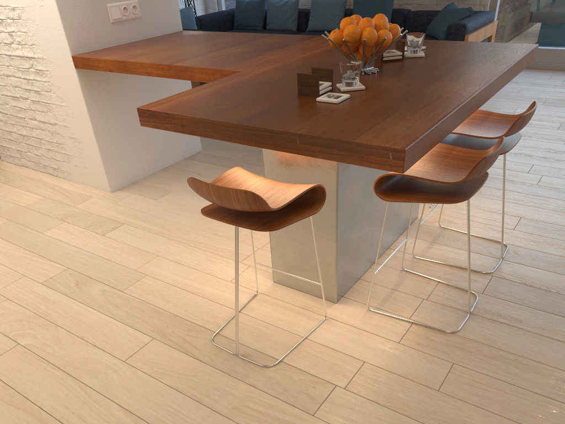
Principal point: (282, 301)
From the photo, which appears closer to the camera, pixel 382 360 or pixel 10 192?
pixel 382 360

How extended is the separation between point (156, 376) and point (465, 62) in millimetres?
1970

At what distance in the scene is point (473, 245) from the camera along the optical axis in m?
2.67

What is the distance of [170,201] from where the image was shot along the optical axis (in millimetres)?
3376

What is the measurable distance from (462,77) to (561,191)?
1592mm

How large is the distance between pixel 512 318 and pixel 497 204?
46.3 inches

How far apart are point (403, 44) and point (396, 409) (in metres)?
1.69

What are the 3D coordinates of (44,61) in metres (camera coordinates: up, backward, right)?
(1.59, -3.18, -1.57)

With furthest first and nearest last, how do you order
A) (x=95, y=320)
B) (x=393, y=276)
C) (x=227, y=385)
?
(x=393, y=276) → (x=95, y=320) → (x=227, y=385)

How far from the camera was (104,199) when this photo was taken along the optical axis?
347 centimetres

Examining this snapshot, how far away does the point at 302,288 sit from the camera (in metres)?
2.39

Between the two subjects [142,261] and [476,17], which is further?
[476,17]

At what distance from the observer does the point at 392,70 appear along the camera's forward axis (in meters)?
2.16

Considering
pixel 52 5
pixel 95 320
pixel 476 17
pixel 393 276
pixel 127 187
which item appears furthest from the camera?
pixel 476 17

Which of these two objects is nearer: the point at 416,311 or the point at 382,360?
the point at 382,360

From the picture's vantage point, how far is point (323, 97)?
1809mm

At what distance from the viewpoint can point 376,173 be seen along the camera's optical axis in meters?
2.24

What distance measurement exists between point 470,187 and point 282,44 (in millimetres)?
1682

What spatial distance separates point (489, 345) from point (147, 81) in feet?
9.79

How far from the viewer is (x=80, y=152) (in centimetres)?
350

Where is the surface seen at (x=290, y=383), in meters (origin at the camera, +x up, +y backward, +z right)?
(-0.33, -1.91, 0.03)

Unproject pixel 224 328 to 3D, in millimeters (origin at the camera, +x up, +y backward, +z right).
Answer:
(-124, -2215, -265)

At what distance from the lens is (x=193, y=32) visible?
11.6 feet
